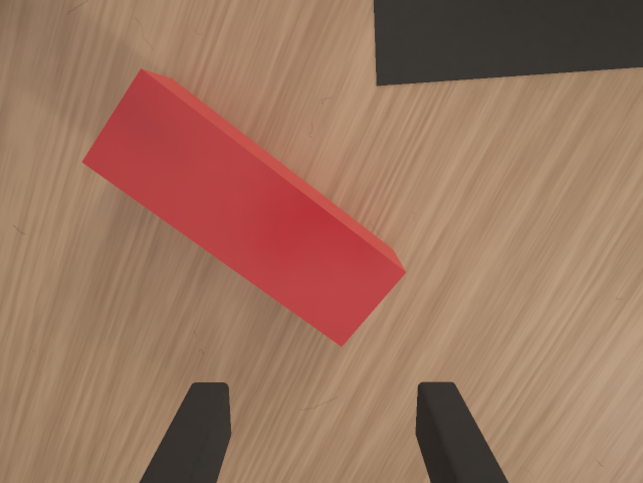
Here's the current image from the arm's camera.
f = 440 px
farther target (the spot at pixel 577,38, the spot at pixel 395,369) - the spot at pixel 395,369
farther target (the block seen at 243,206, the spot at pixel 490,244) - the spot at pixel 490,244
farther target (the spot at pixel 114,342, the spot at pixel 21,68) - the spot at pixel 114,342
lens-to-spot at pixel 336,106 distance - 0.193 metres
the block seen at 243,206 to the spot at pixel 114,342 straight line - 0.111 metres
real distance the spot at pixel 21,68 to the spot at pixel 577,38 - 0.236 metres
